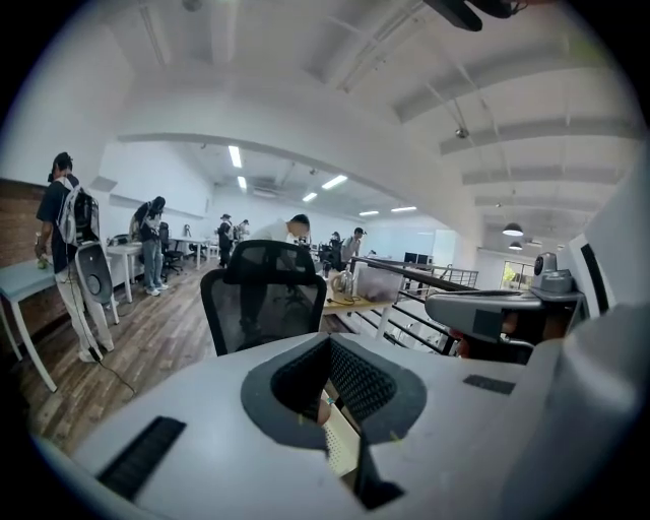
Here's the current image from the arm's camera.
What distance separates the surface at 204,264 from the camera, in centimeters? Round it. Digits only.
376

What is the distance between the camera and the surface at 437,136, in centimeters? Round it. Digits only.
223

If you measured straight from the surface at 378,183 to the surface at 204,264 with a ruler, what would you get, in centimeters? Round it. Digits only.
480

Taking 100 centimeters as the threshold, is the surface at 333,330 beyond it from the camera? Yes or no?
yes

